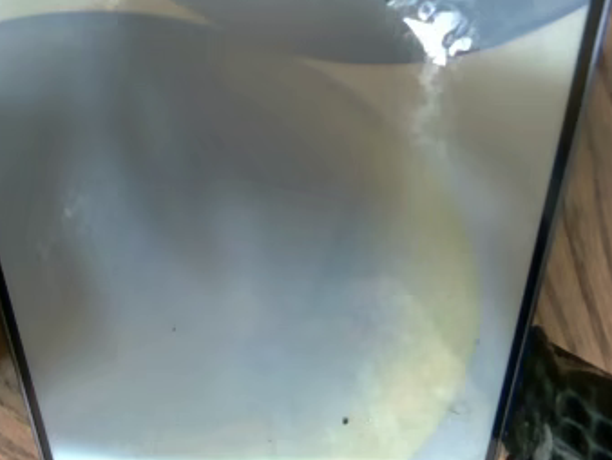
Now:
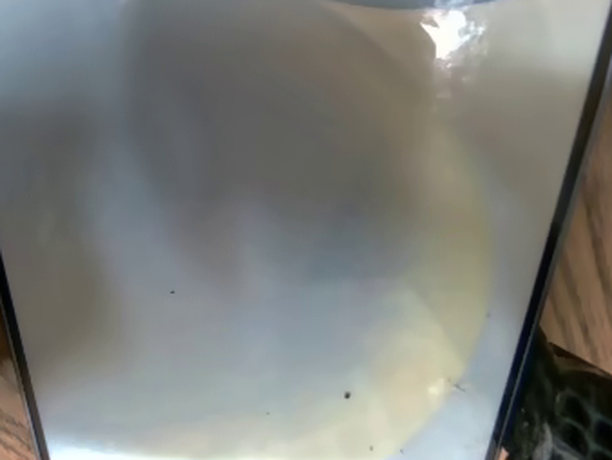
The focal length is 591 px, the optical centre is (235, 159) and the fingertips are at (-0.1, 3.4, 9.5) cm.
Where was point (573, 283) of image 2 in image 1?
[558, 305]
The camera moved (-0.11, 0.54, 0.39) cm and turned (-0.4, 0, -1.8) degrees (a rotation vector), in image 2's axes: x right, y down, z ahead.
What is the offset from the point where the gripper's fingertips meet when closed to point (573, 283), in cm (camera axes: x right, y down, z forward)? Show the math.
In image 1: (558, 305)
Lens distortion: small
Corrected for the turn = (558, 305) rotated by (0.4, 0, 1.8) degrees = (553, 311)
Parallax in y = 311 - 283 = 28 px
Pixels from centre = 311 - 159 = 152 px
Depth = (focal length · move down - pixels from centre · move ahead) / parallax = (591 · 0.54 - 152 · 0.39) / 28 = (319.14 - 59.28) / 28 = 259.86 / 28 = 9.3 cm
Right of the camera = (x - centre x) · depth / focal length = (573 - 235) · 9.3 / 591 = 5.3 cm
Down from the camera = (y - centre y) · depth / focal length = (283 - 159) · 9.3 / 591 = 2.0 cm
Offset = (right, down, depth) - fingertips = (5.3, 2.0, 9.3) - (-0.1, 3.4, 9.5) = (5.4, -1.4, -0.2) cm
Would the fingertips close on that exact spot? no
